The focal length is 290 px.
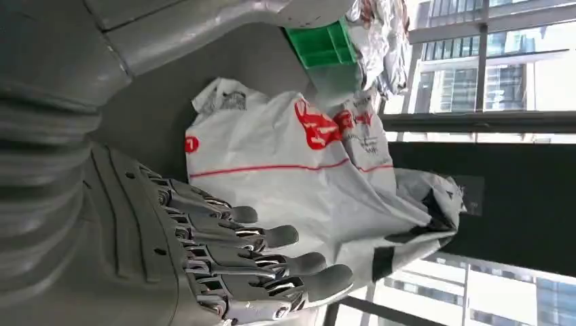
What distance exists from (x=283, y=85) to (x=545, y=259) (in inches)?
15.56

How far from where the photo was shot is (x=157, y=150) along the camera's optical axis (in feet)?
0.953

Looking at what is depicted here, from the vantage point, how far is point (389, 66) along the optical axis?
0.787 m

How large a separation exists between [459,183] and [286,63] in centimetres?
31.6

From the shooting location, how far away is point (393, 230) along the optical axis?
1.022 ft

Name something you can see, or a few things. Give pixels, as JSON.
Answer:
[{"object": "parcel", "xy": [306, 184]}]

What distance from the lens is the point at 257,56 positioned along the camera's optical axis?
42.2 centimetres

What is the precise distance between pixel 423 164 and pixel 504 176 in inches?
3.38

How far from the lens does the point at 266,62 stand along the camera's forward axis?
440 mm

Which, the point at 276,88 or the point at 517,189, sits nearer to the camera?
the point at 517,189

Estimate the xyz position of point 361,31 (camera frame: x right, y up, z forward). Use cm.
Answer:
(12.8, 23.6, 51.6)

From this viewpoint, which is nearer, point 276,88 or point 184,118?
point 184,118

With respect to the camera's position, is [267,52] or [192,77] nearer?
[192,77]

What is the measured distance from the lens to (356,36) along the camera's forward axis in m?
0.513

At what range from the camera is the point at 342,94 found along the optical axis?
2.388 feet

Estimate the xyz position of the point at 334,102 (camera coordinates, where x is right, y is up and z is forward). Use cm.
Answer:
(10.7, 14.5, 68.4)

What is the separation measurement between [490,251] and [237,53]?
372 mm

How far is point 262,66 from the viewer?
1.423ft
